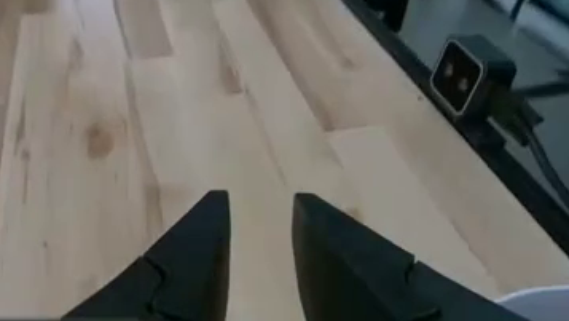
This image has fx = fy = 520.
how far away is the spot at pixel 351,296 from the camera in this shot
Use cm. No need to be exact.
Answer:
8
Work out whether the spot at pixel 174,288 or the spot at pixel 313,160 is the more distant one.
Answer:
spot at pixel 313,160
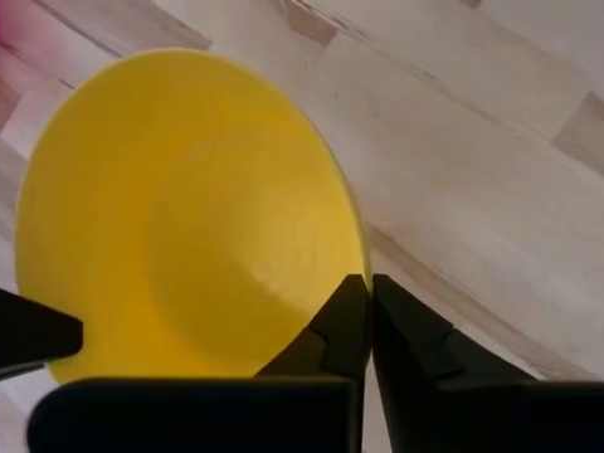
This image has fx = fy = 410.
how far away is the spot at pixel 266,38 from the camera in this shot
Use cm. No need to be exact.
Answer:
25
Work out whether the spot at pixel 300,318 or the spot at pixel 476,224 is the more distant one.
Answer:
spot at pixel 476,224
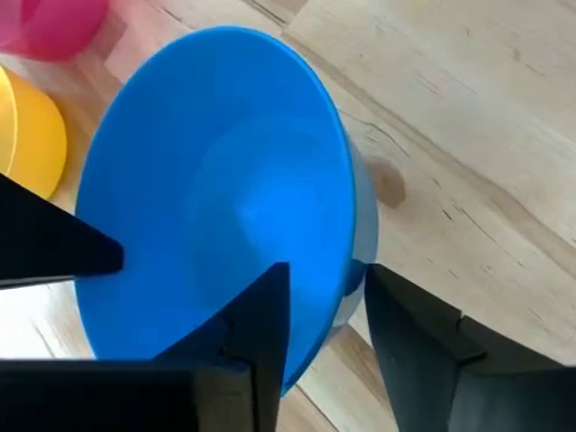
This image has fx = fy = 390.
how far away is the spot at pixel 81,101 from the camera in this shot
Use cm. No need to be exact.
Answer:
29
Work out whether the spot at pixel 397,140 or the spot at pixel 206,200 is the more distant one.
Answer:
spot at pixel 397,140
